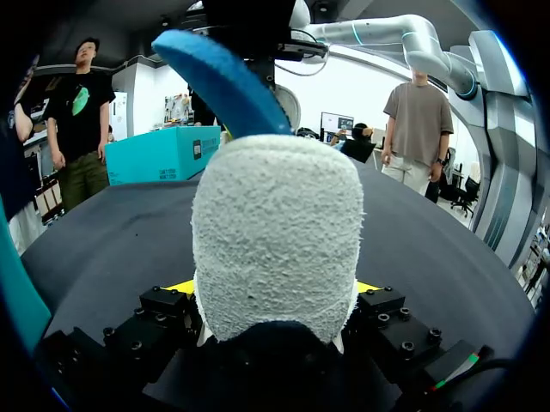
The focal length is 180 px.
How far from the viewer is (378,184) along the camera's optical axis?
0.448 m

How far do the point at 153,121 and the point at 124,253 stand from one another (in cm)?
382.2

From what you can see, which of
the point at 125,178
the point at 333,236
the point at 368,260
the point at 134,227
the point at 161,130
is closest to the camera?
the point at 333,236

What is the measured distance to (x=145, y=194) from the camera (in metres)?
0.337

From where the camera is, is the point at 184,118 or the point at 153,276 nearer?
the point at 153,276

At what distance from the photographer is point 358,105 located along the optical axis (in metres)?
2.669

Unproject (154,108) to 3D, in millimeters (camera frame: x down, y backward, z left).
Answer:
(-2016, -2595, 2363)

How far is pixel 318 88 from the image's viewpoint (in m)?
2.585

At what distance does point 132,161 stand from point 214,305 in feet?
1.685

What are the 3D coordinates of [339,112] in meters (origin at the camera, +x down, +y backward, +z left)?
(-1.748, -2.735, -1.176)

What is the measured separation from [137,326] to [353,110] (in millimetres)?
3588

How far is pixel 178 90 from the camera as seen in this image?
2.546 metres

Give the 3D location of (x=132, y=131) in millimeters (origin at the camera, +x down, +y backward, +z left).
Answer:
(-1413, -2299, 2531)

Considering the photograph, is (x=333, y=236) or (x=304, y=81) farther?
(x=304, y=81)

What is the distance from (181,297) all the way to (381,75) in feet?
13.898

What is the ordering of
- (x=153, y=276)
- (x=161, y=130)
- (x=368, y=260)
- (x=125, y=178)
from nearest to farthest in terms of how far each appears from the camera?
(x=153, y=276) < (x=368, y=260) < (x=161, y=130) < (x=125, y=178)

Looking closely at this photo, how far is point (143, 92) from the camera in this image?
86.96 inches

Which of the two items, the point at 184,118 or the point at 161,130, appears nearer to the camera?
the point at 161,130

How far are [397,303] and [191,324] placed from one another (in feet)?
0.320

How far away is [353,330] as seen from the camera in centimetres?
6.8

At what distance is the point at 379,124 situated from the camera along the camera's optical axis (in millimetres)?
2766

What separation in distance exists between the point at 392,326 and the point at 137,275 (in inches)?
8.00

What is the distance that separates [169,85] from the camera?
8.114 ft
